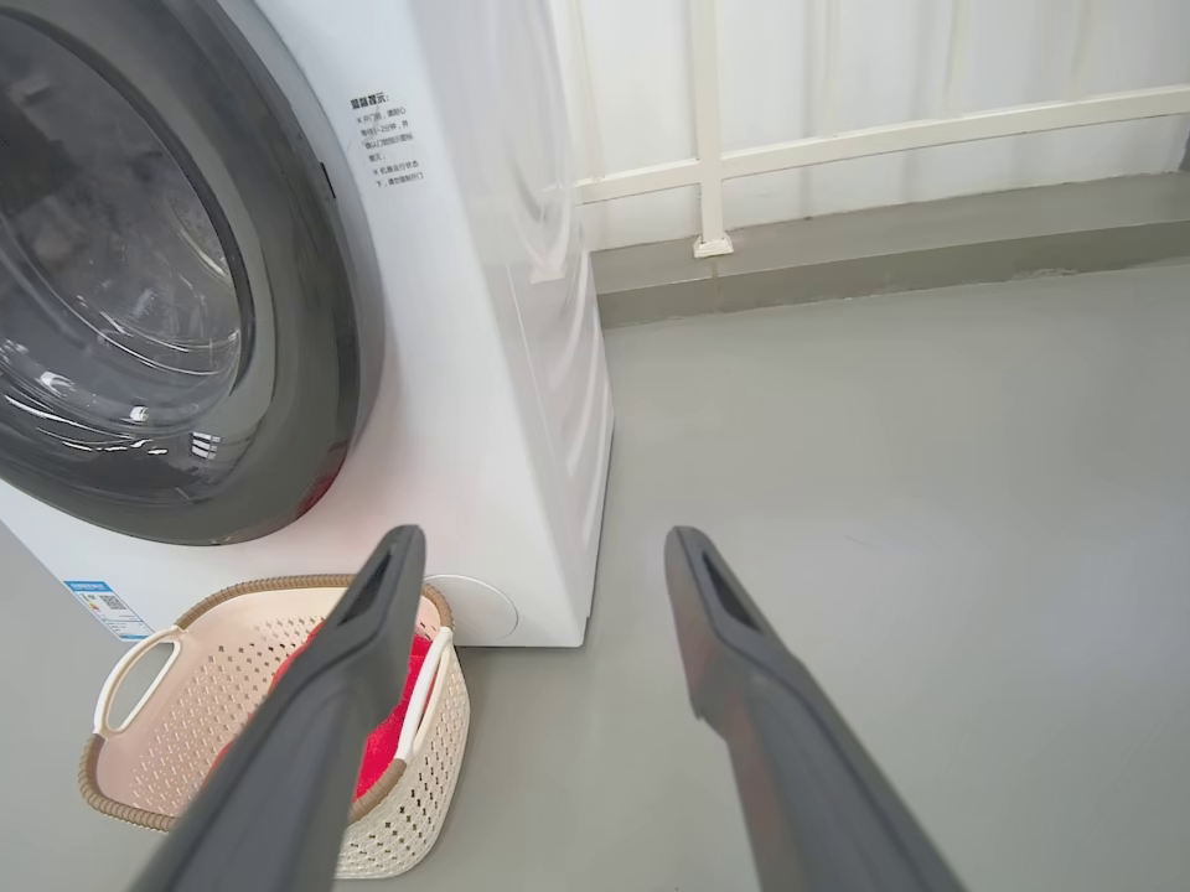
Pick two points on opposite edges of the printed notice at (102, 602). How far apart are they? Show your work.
Physical span ≈ 10.0 cm
Edges: (81, 581), (140, 638)
Apparent span = √((140 − 81)² + (638 − 581)²) = 82 px
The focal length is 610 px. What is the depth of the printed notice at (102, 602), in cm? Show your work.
Distance = focal length × physical span / apparent span = 610 × 10.0 / 82 = 74.4 cm
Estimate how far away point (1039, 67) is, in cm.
98.4
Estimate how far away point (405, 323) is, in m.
0.407
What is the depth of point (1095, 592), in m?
0.545
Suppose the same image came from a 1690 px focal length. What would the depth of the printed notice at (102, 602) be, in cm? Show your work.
Distance = focal length × physical span / apparent span = 1690 × 10.0 / 82 = 206.1 cm
